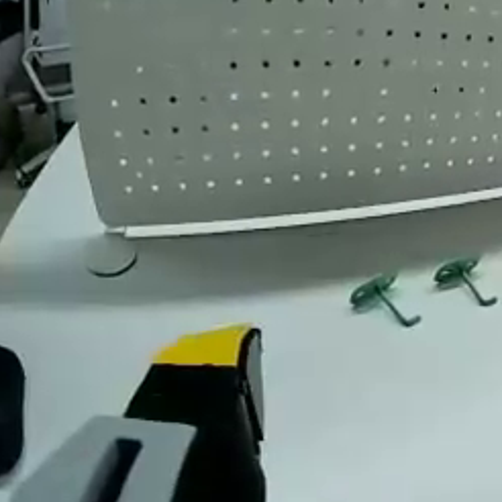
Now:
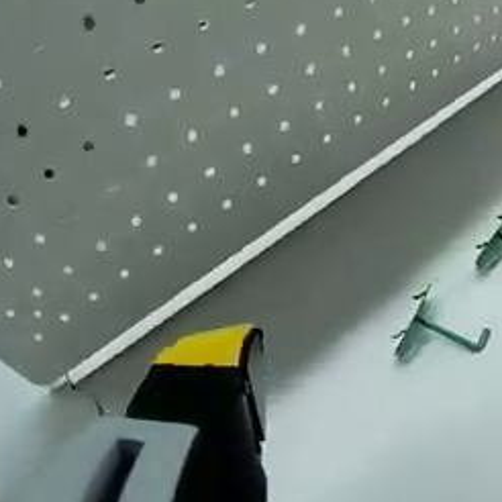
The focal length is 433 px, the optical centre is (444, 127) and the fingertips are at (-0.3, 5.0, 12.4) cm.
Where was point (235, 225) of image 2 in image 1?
[269, 197]
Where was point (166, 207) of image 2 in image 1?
[229, 160]
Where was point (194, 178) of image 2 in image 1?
[255, 152]
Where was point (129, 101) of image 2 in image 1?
[236, 85]
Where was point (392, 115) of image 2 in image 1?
[404, 180]
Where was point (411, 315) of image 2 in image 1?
[373, 291]
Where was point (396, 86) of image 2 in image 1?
[413, 160]
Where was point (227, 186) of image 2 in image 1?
[272, 168]
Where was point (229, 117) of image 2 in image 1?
[290, 125]
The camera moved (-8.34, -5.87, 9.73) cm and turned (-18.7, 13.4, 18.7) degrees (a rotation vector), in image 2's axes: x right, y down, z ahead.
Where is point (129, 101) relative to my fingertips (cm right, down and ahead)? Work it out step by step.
Match in image 1: (236, 85)
Lens distortion: too large to triangulate
Depth by eye ≈ 16.0 cm
Right of the camera ≈ -14.5 cm
Down from the camera ≈ -1.2 cm
From the fingertips = (right, down, depth) − fingertips = (-14.5, -1.2, 16.0) − (-0.3, 5.0, 12.4) = (-14.2, -6.2, 3.6) cm
Between the fingers? no
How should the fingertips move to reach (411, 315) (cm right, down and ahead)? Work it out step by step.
Match in image 1: (373, 291)
Lens distortion: large, but it has little effect on this depth
With the camera's turn undone = (373, 291) rotated by (18.7, -13.4, -18.7) degrees = (308, 178)
Disparity in y = 178 − 315 = -137 px
Pixels from centre = 178 − 127 = 51 px
Depth = (focal length × move down − pixels from centre × move ahead) / disparity = (433 × (-5.87) − 51 × 9.73) / (-137) = (-2541.71 − 496.23) / (-137) = -3037.94 / (-137) = 22.2 cm
Right of the camera ≈ -1.8 cm
Down from the camera ≈ 10.3 cm
From the fingertips = (right, down, depth) − fingertips = (-1.8, 10.3, 22.2) − (-0.3, 5.0, 12.4) = (-1.5, 5.3, 9.8) cm
Between the fingers? no
